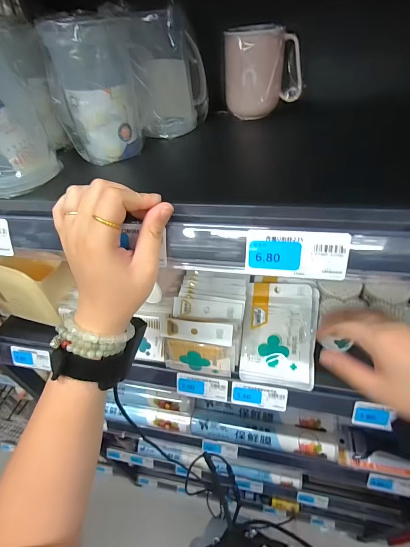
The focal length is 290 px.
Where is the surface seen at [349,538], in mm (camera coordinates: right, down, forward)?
(512, 941, 1025)

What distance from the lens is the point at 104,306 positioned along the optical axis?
0.243 m

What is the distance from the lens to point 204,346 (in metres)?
0.404

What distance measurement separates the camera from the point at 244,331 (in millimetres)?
443

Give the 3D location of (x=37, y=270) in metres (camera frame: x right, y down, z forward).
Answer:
(-0.257, -0.004, 0.443)

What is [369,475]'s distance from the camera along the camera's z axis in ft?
1.899

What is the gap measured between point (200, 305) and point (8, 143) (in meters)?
0.297

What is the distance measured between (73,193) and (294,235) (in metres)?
0.183

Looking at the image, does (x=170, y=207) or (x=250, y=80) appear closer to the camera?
(x=170, y=207)

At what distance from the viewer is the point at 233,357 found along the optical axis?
42.1 centimetres

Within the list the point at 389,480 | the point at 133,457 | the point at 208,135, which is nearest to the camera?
the point at 208,135

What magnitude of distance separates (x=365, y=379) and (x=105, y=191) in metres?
0.282

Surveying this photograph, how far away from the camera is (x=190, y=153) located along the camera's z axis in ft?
1.479

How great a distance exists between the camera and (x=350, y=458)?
586 mm

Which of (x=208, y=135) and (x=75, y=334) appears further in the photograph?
(x=208, y=135)

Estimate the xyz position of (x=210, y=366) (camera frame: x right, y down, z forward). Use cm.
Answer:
(0.9, 13.5, 42.1)

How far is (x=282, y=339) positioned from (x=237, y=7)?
1.667ft

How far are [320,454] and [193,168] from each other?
0.592 m

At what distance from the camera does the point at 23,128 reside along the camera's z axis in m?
0.303

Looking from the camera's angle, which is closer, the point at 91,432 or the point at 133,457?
the point at 91,432

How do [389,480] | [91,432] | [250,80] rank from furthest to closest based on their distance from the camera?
[389,480], [250,80], [91,432]

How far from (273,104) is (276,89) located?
19 millimetres

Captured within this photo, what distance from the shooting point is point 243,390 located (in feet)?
1.408
